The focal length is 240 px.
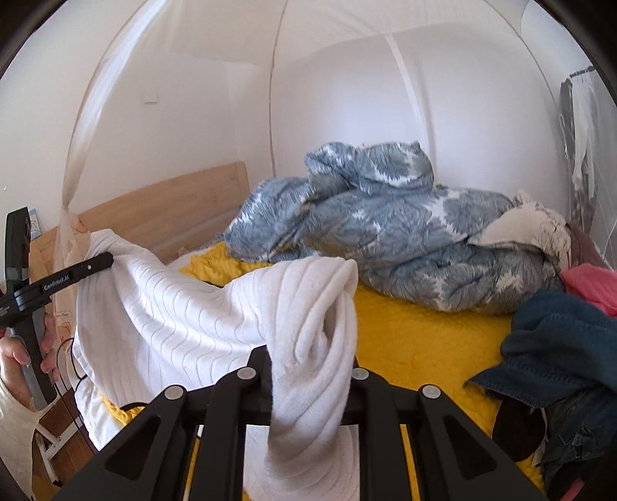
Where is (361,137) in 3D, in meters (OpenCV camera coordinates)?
(0.310, -0.669, 1.070)

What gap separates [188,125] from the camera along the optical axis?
3.558ft

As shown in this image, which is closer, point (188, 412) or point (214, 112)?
point (188, 412)

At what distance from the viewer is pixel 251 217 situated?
56.0 cm

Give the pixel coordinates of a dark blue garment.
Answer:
(559, 347)

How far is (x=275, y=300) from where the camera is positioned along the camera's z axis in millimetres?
88

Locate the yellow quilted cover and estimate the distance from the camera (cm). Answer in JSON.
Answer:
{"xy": [416, 339], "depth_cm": 42.7}

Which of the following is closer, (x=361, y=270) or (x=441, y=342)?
(x=441, y=342)

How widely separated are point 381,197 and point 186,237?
1061 millimetres

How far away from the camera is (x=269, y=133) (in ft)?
4.008

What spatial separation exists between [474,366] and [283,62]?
1.491 metres

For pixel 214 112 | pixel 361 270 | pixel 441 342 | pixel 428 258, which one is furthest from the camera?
pixel 214 112

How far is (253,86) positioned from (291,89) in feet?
1.079

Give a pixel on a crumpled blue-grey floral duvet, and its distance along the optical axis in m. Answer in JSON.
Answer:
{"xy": [385, 227], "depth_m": 0.490}

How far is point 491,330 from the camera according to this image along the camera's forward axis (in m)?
0.383

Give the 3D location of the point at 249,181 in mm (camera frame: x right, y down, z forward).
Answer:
(-365, -600, 1576)

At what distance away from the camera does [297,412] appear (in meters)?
0.064

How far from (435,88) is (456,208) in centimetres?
85.8

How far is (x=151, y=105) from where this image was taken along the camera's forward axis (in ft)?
2.738

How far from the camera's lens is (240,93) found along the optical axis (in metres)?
1.242
